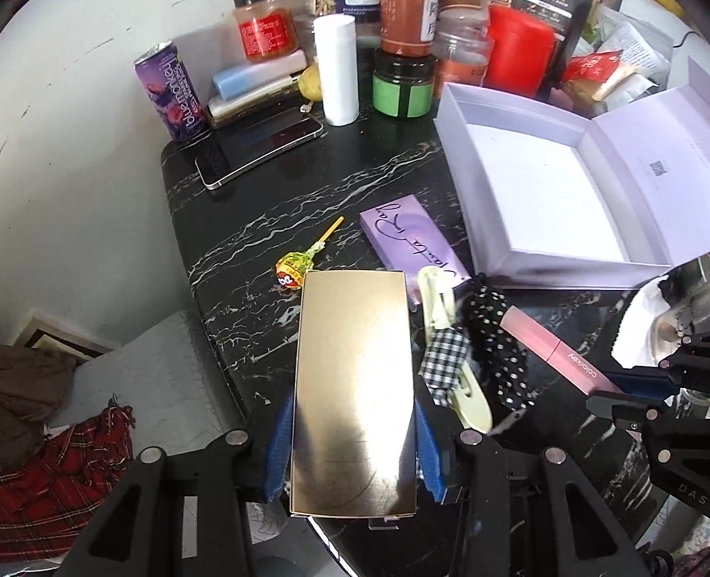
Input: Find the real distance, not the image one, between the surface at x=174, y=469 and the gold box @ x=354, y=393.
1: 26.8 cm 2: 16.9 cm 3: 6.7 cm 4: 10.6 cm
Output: 3: 6.7 cm
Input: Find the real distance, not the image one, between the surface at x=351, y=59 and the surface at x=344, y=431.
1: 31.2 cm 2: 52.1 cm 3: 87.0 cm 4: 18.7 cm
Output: 1: 31.2 cm
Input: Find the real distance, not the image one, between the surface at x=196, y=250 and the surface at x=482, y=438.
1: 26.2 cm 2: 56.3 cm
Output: 1: 26.2 cm
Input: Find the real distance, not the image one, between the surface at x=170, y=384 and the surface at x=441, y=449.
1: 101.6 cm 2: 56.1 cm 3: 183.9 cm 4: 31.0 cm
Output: 2: 56.1 cm
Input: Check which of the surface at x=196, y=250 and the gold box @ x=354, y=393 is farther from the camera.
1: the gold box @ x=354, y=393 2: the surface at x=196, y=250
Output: 2: the surface at x=196, y=250
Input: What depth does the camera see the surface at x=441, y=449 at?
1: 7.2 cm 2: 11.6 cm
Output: 1: 7.2 cm
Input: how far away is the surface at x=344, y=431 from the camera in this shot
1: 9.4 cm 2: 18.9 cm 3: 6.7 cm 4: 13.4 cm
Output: 1: 9.4 cm
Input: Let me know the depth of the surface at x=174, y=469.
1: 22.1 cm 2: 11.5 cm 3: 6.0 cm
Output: 3: 6.0 cm
